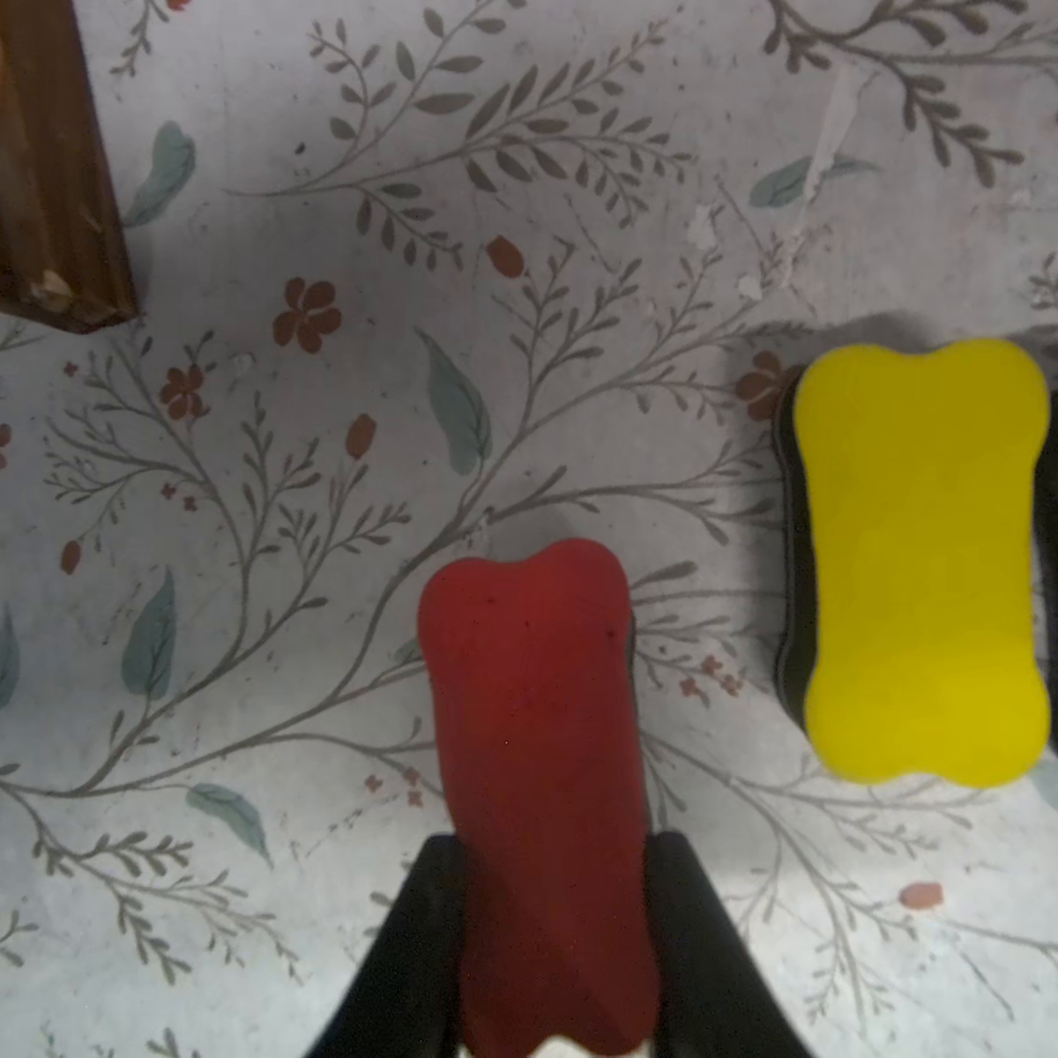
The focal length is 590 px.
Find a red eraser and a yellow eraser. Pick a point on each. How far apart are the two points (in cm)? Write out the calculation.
Red eraser: pixel (516, 780), depth ≈ 8.6 cm
Yellow eraser: pixel (910, 438), depth ≈ 9.7 cm
Offset in the image plane ≈ 8.0 cm
Depth offset = 9.7 - 8.6 = 1.1 cm
Straight-line distance = √(offset in the image plane² + depth offset²) = √(8.0² + 1.1²) = 8.1 cm
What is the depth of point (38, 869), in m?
0.153
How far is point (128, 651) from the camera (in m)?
0.145
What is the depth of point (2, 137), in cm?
12.4
